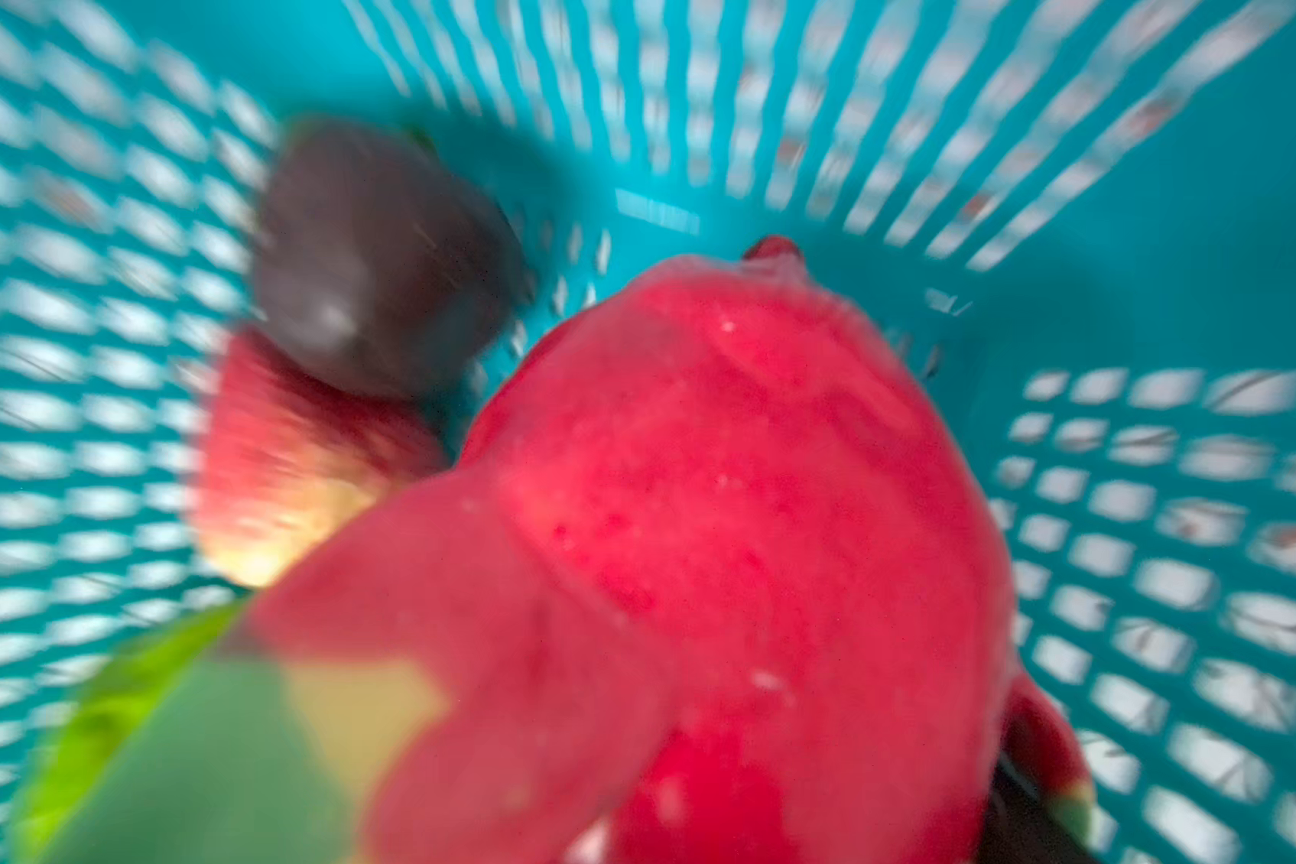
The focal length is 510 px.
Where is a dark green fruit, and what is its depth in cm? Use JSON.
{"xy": [387, 262], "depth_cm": 10.8}
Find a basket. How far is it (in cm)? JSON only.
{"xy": [1095, 193], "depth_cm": 9.6}
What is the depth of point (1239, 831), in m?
0.076
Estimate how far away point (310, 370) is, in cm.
11.9
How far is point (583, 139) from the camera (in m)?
0.132
